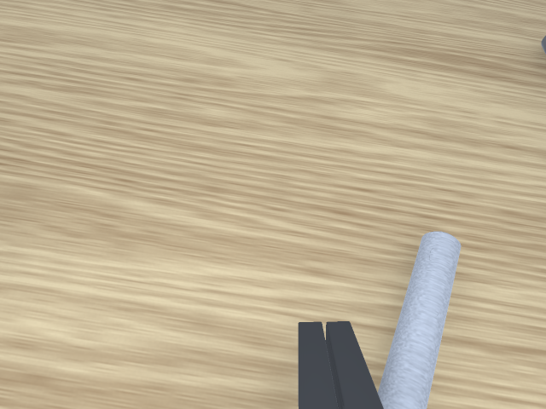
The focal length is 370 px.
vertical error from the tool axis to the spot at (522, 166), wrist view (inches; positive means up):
+1.2
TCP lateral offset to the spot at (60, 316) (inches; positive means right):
-2.5
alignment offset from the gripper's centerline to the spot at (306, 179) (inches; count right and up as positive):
+0.0, +1.1
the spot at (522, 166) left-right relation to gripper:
right
